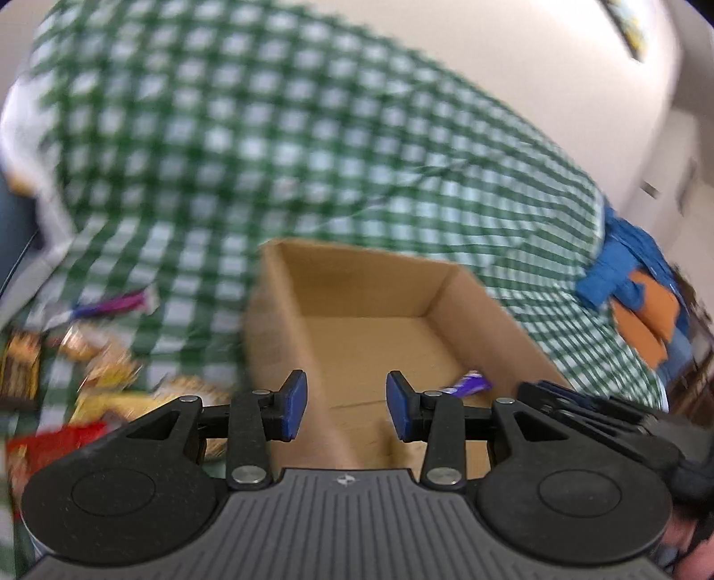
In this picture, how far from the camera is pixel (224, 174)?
I'd say 45.7 centimeters.

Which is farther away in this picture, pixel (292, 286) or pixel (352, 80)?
Pixel (352, 80), I'd say.

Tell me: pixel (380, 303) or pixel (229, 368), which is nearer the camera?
Should be pixel (229, 368).

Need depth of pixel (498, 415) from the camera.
I'd estimate 8.1 centimeters.

